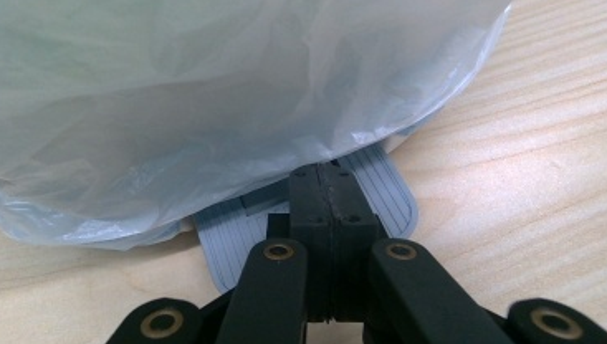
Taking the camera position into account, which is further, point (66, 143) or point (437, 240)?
point (437, 240)

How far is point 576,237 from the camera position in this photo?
0.113m

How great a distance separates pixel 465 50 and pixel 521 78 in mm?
86

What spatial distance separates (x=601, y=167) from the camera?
127 millimetres

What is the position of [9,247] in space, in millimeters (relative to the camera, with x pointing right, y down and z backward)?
(-118, 30, -138)

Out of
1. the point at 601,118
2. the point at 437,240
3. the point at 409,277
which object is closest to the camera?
the point at 409,277

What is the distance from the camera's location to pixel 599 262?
4.24 inches

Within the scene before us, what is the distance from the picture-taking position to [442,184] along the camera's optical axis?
13.1cm

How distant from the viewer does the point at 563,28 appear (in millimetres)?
176

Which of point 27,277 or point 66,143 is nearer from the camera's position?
point 66,143

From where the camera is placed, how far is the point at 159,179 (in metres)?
0.091

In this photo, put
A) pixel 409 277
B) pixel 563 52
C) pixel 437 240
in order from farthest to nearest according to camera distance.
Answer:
1. pixel 563 52
2. pixel 437 240
3. pixel 409 277

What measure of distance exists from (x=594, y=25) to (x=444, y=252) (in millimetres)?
144

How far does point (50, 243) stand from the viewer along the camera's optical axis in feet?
0.324

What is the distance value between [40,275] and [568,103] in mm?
214

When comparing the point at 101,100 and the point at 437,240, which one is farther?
the point at 437,240

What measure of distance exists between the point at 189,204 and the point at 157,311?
46 mm

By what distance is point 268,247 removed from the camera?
0.071m

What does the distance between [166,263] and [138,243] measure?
0.017 meters

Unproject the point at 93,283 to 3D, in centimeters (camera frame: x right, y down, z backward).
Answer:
(-7.5, 4.0, -12.3)

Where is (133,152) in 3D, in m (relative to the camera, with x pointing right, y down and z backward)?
(-0.039, -0.004, -0.081)

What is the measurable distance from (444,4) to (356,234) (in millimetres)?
52

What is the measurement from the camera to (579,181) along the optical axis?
125 millimetres
